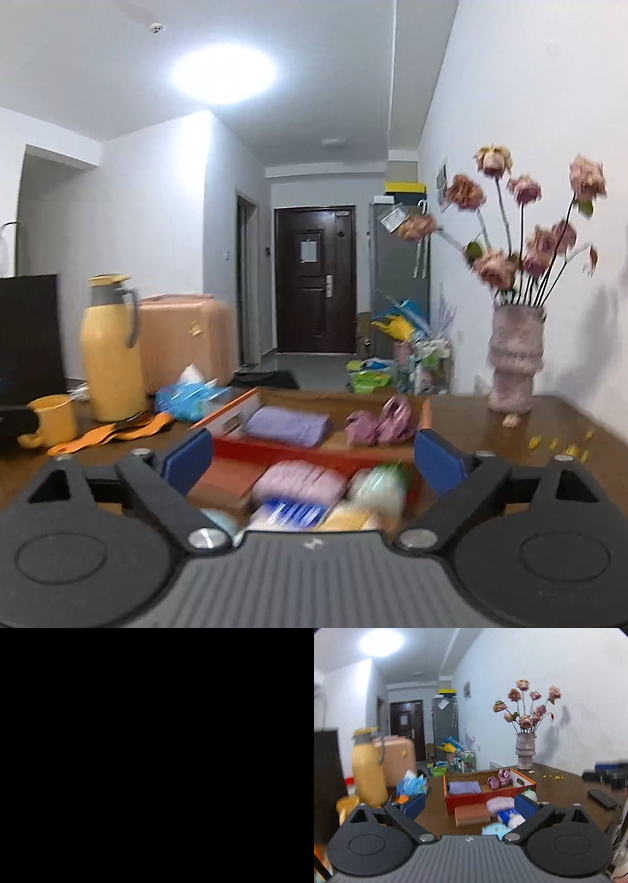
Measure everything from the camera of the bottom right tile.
Input: Determine the length of the orange sponge at [472, 814]. [millimetres] Answer in JSON.
Output: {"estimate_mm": 99}
Input: Identify whichever of the orange box at [486, 797] and the blue-white pack at [510, 817] lies farther from the camera. Answer in JSON.
Output: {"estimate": "orange box"}
Input: Which is farther from the spot the photo was taken from, the orange sponge at [472, 814] or the folded purple cloth at [464, 787]? Answer in JSON.
Output: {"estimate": "folded purple cloth"}
